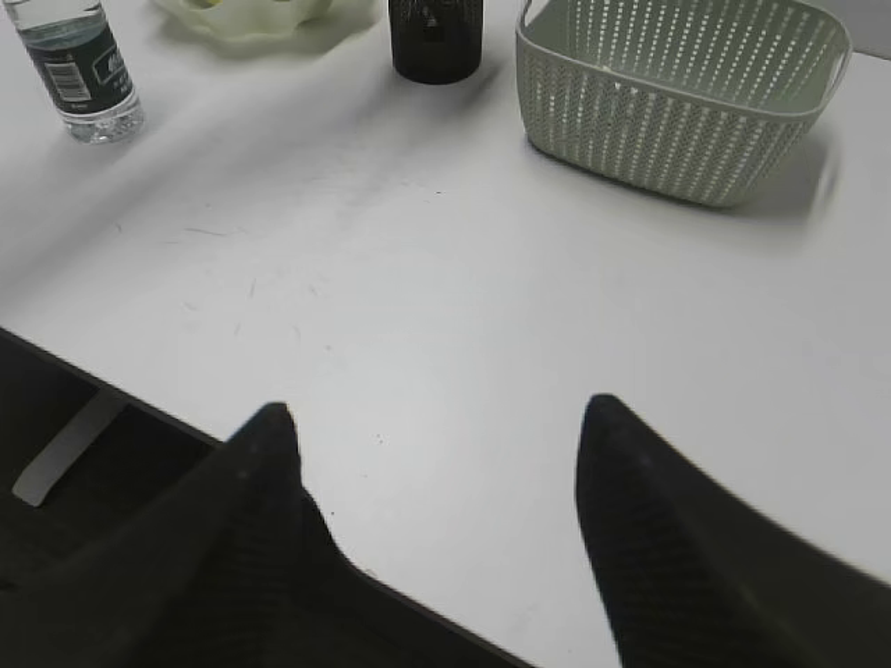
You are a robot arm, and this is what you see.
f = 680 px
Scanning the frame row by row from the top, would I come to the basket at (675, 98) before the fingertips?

Yes.

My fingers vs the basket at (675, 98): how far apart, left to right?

14.8 cm to the right.

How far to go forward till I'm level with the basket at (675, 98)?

Roughly 32.7 cm.

